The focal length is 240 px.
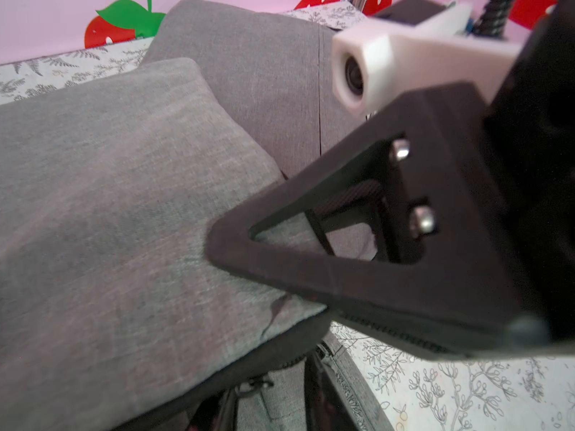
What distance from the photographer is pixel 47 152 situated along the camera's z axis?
14.8 centimetres

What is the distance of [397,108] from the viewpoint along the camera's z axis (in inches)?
2.84

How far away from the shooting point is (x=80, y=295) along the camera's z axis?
87mm

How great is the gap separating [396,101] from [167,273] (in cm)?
9.1

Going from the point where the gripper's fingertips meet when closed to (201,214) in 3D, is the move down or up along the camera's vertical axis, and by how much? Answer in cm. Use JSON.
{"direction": "up", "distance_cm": 5.2}

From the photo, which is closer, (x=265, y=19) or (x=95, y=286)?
(x=95, y=286)

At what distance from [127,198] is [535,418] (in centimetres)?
34.7

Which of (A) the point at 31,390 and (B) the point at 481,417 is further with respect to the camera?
(B) the point at 481,417

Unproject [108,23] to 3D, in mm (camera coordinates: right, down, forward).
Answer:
(-261, -261, 342)

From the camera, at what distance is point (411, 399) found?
0.201m

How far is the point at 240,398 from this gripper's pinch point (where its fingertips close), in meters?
0.078

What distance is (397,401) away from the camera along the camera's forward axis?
0.199 m

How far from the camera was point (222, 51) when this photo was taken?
0.309 m

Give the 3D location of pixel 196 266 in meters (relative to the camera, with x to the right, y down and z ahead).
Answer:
(-0.033, 0.017, 0.085)

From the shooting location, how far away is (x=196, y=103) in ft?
0.502

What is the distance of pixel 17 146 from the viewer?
15.2 centimetres

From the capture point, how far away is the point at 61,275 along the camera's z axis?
0.305ft

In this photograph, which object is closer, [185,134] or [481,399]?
[185,134]

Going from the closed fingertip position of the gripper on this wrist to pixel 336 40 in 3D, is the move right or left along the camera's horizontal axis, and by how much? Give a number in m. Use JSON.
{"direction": "right", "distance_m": 0.023}

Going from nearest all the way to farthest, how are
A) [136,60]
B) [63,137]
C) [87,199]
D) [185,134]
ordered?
[87,199] < [185,134] < [63,137] < [136,60]

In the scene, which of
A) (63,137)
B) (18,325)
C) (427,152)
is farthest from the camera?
(63,137)

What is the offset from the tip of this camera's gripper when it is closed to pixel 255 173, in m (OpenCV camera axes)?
(-0.011, -0.070, 0.014)

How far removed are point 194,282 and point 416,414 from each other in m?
0.221

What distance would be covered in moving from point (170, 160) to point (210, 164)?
22 mm

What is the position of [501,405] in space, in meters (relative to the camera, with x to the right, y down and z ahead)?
(0.183, 0.152, 0.212)

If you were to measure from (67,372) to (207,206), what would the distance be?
0.066 m

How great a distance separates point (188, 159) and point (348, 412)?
0.371ft
